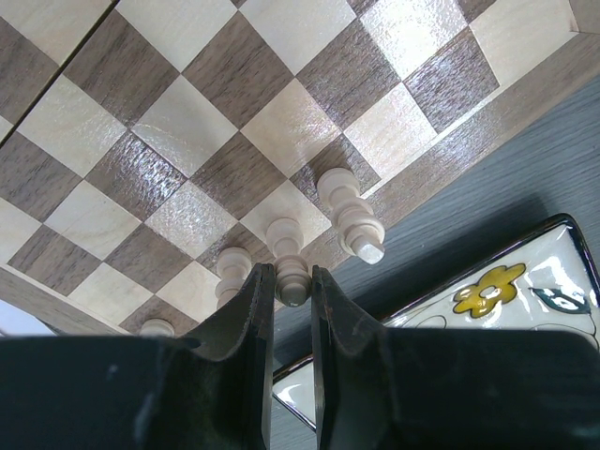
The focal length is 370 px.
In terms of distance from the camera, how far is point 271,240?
0.550 ft

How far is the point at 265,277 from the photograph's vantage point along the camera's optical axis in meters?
0.12

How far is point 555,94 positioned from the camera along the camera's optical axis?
0.16m

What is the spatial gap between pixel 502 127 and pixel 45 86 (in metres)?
0.18

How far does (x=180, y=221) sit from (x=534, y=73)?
164 mm

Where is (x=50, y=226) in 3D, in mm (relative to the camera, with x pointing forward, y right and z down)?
(161, -111, 0)

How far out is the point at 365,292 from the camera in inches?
9.25

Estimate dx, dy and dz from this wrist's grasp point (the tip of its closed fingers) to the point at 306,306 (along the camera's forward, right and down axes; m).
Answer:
(0.087, 0.007, 0.032)

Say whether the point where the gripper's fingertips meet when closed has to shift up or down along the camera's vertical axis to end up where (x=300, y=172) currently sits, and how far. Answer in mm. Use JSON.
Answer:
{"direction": "up", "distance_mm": 42}

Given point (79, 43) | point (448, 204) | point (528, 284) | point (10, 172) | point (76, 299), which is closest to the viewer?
point (79, 43)

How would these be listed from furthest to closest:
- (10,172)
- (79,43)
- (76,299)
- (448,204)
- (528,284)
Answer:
1. (528,284)
2. (448,204)
3. (76,299)
4. (10,172)
5. (79,43)

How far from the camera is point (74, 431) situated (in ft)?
0.09

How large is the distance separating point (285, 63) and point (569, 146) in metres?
0.16

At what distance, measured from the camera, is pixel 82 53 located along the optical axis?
12.8 centimetres

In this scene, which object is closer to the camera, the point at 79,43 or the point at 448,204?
the point at 79,43

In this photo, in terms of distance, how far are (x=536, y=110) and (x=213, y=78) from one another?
137mm

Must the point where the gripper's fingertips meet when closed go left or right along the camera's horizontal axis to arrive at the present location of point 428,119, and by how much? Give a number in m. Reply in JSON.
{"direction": "right", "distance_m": 0.058}

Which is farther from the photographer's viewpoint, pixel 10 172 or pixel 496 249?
pixel 496 249

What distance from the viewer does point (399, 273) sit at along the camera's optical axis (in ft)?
0.75

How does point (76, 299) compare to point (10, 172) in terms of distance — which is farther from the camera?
point (76, 299)

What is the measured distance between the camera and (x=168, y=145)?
0.15 metres

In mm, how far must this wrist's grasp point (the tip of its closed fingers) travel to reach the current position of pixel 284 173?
43

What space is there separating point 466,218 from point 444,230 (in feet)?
0.04

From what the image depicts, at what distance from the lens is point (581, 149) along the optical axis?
0.20m

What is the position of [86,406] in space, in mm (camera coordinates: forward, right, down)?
(30, -18, 15)

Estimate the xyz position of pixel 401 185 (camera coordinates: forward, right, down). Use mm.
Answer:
(170, 47, -19)

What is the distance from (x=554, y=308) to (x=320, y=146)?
200mm
